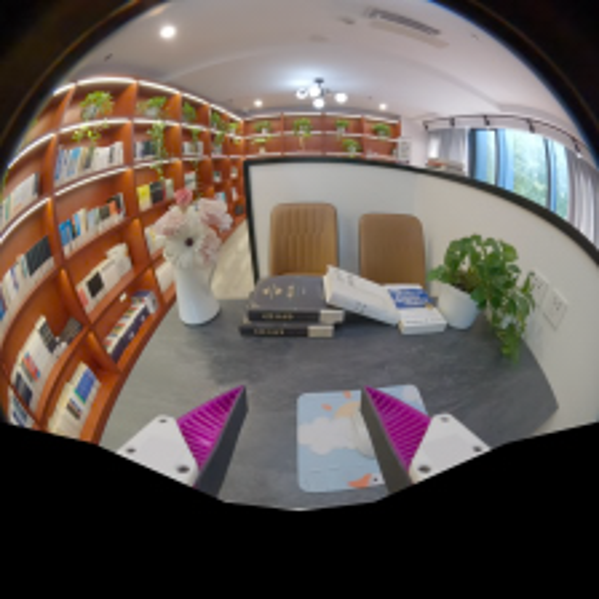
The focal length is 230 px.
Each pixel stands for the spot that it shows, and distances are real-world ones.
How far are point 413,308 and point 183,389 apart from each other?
0.63 meters

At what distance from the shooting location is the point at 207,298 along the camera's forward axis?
0.62 meters

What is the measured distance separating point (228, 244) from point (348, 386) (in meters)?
3.50

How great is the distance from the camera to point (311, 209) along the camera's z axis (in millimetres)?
1335

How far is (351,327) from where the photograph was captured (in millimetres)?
607

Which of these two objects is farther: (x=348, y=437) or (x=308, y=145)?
(x=308, y=145)

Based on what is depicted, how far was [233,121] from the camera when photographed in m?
3.26

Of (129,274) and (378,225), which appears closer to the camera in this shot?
(378,225)

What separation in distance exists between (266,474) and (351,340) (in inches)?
14.63

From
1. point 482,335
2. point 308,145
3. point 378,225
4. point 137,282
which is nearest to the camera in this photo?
point 482,335

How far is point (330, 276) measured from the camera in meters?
0.61

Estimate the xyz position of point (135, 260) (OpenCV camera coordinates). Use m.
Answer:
(-1.416, -0.328, 1.619)

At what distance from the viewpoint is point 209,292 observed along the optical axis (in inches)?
24.82

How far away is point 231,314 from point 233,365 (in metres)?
0.20

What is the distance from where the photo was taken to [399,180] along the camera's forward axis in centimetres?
131.0

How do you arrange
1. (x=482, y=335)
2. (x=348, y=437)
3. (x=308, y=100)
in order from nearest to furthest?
(x=348, y=437)
(x=482, y=335)
(x=308, y=100)

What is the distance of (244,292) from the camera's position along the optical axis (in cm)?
236.9

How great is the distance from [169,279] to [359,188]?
205.2 centimetres

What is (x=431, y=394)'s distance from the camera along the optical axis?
0.41 m

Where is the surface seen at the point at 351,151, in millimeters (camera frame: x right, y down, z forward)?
(1010, -2895, 3840)

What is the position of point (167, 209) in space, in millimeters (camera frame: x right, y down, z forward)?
(-1476, -988, 2155)

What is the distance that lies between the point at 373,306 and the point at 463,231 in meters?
0.76
